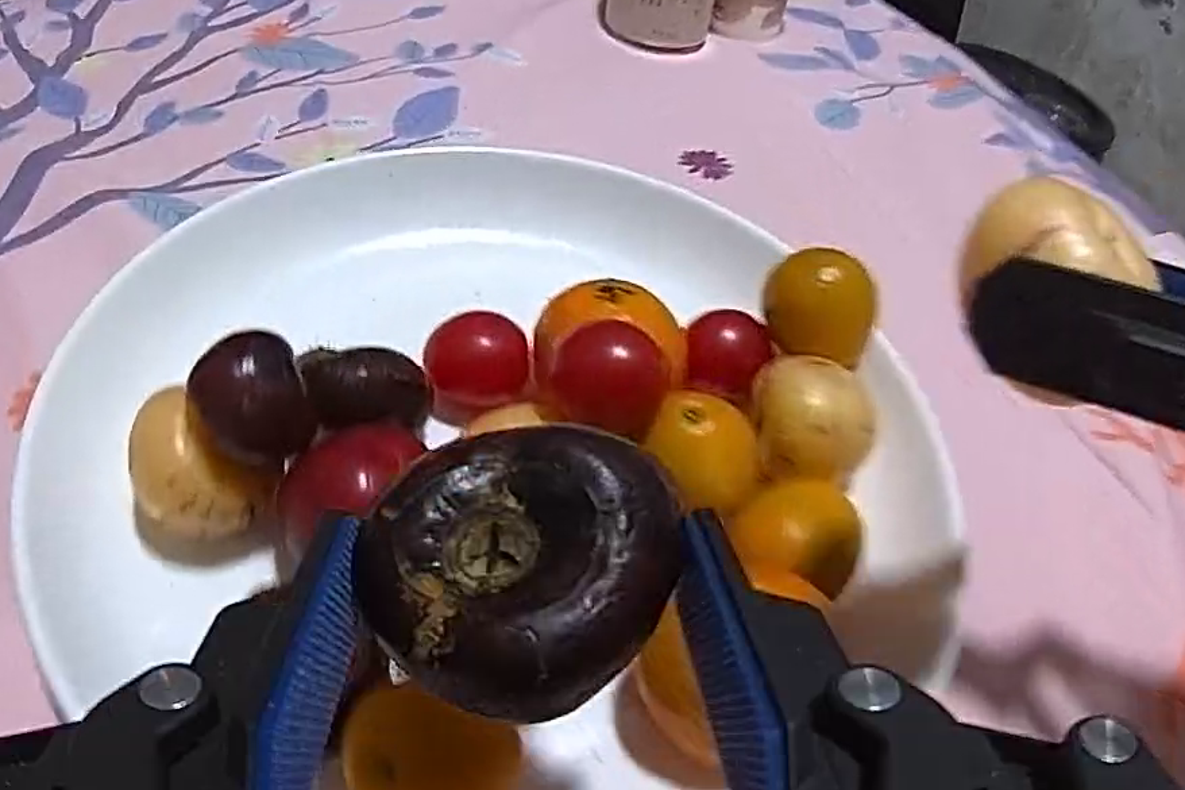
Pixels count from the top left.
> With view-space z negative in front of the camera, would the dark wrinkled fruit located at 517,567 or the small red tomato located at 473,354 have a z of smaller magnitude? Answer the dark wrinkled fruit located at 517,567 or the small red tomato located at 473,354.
The dark wrinkled fruit.
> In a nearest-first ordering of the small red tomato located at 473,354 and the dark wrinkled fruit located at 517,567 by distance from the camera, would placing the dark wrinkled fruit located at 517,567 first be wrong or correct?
Correct.
